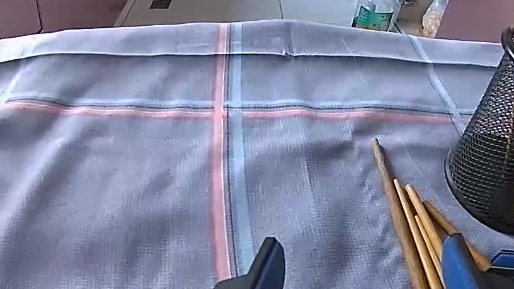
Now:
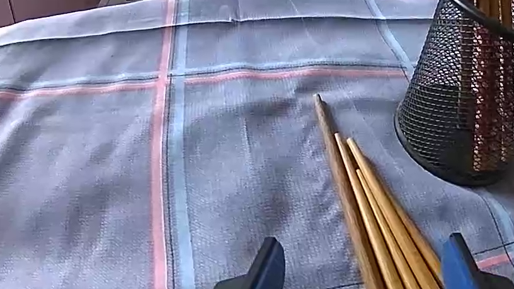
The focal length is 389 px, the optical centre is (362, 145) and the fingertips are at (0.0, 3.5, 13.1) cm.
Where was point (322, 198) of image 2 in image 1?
[382, 242]
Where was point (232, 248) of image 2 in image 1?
out of view
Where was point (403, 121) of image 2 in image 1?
[454, 169]
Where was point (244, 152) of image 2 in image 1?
[306, 193]
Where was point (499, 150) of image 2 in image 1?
out of view
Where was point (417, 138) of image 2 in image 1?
[467, 186]
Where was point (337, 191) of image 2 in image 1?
[397, 235]
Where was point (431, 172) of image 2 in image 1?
[479, 220]
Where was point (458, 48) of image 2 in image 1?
[511, 104]
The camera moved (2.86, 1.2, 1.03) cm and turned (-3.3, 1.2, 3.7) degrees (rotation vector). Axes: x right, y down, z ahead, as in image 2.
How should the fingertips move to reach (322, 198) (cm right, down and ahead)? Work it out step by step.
In image 1: (382, 242)
Lens distortion: small
With the camera's turn undone = (382, 242) rotated by (3.3, -1.2, -3.7) degrees = (379, 217)
Shift in x = 379 - 322 = 57 px
Pixels from centre = 379 - 362 = 17 px
Depth = (focal length × move right - pixels from centre × move ahead) / shift = (389 × 2.86 - 17 × 1.03) / 57 = (1112.54 - 17.51) / 57 = 1095.03 / 57 = 19.2 cm
Right of the camera = (x - centre x) × depth / focal length = (322 - 362) × 19.2 / 389 = -2.0 cm
Down from the camera = (y - centre y) × depth / focal length = (198 - 145) × 19.2 / 389 = 2.6 cm
Offset = (right, down, depth) - fingertips = (-2.0, 2.6, 19.2) - (0.0, 3.5, 13.1) = (-2.0, -0.9, 6.1) cm
Between the fingers? no
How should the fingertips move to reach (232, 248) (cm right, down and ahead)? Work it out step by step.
In image 1: out of view, so can't triangulate
Estimated depth ≈ 15.8 cm
Right of the camera ≈ -5.7 cm
Down from the camera ≈ 4.5 cm
Offset = (right, down, depth) - fingertips = (-5.7, 4.5, 15.8) - (0.0, 3.5, 13.1) = (-5.7, 1.0, 2.7) cm
Between the fingers? no
